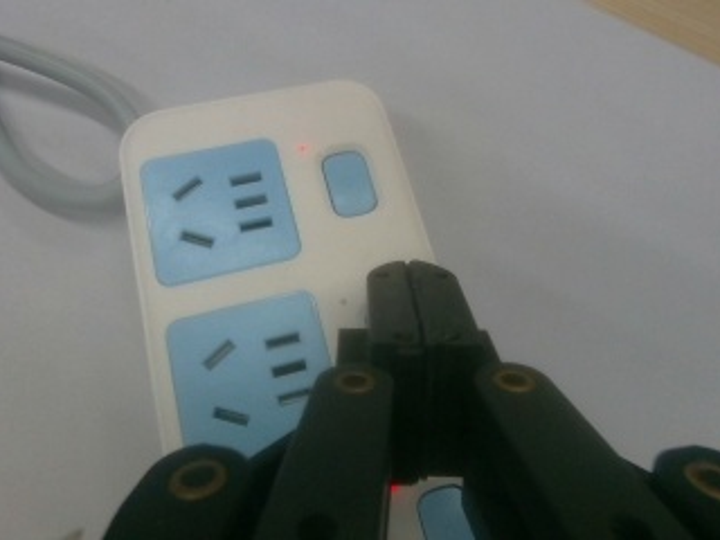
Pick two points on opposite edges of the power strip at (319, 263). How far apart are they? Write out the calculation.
Actual size: about 6.9 cm
Edges: (140, 293), (428, 246)
Size in pixels = sqrt((428 - 140)^2 + (293 - 246)^2) = 292 px
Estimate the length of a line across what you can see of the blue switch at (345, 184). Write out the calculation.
Actual size: about 1.0 cm
Edges: (329, 188), (369, 179)
Size in pixels = sqrt((369 - 329)^2 + (188 - 179)^2) = 41 px
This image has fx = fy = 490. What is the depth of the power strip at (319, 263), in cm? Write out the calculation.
Distance from the camera = focal length * actual size / size in pixels = 490 * 6.9 / 292 = 11.6 cm
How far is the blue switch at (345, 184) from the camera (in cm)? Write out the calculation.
Distance from the camera = focal length * actual size / size in pixels = 490 * 1.0 / 41 = 12.0 cm
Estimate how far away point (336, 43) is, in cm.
17.4
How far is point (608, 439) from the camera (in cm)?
14.1
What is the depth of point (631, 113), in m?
0.177
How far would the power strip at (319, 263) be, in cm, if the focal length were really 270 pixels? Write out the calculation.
Distance from the camera = focal length * actual size / size in pixels = 270 * 6.9 / 292 = 6.4 cm
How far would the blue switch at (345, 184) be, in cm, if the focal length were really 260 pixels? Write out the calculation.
Distance from the camera = focal length * actual size / size in pixels = 260 * 1.0 / 41 = 6.3 cm
